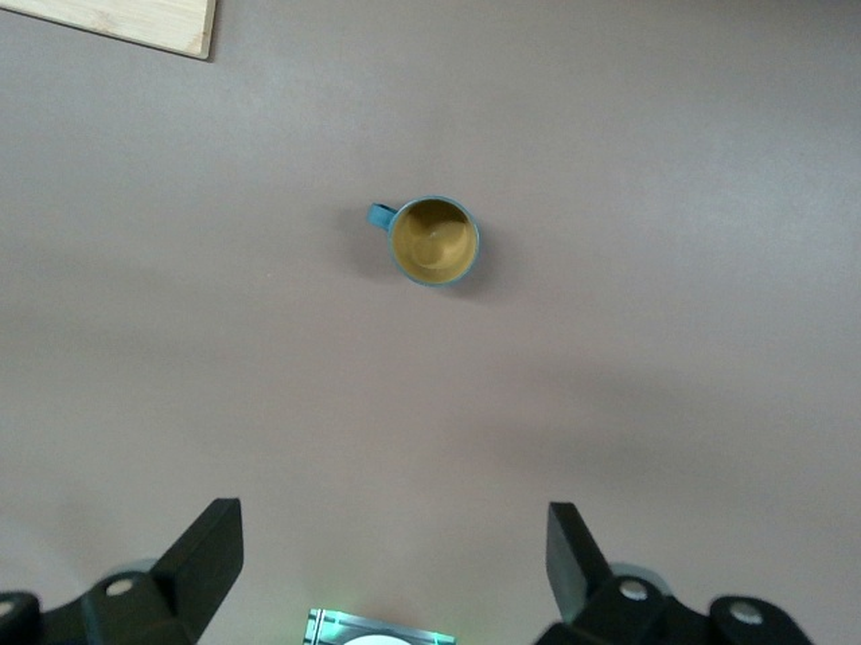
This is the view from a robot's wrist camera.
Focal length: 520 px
Operator: does the cup fall within 810 millimetres of gripper tips
Reply YES or NO.
Robot: YES
